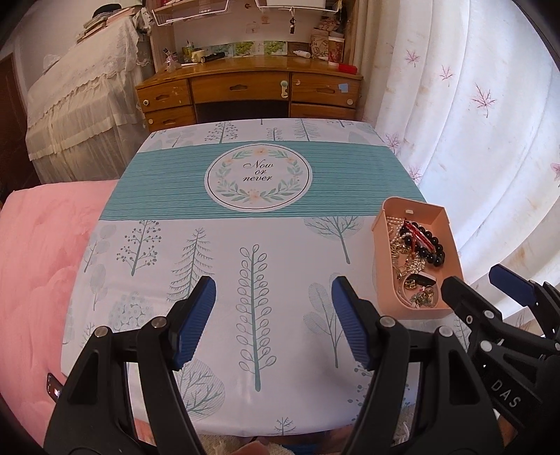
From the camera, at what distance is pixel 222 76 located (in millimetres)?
844

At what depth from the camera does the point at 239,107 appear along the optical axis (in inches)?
38.46

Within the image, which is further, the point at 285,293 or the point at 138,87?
the point at 138,87

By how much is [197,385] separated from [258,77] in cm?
109.1

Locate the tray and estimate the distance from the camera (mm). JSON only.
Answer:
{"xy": [383, 280], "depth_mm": 239}

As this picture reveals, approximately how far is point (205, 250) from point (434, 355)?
29.2 cm

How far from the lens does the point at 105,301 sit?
233 mm

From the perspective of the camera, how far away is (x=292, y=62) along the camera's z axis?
36.98 inches

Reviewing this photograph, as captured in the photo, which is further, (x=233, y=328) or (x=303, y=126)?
(x=303, y=126)

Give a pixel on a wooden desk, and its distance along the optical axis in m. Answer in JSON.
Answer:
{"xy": [245, 88], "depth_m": 0.894}

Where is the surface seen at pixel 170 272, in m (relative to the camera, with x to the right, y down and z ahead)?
(-0.146, 0.075, 0.272)

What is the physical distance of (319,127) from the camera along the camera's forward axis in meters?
0.53

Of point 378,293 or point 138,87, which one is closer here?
point 378,293

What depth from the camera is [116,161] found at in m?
1.09

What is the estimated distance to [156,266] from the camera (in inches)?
10.89

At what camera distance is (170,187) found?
383 millimetres

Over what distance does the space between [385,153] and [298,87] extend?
64.3 cm

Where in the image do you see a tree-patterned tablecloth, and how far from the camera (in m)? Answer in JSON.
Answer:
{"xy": [266, 175], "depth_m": 0.400}

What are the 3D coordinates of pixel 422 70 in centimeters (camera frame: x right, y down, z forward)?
(45.0, -45.3, 41.3)

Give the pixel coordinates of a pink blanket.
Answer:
(42, 245)

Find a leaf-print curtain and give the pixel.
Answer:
(473, 123)

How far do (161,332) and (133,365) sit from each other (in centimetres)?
23.1
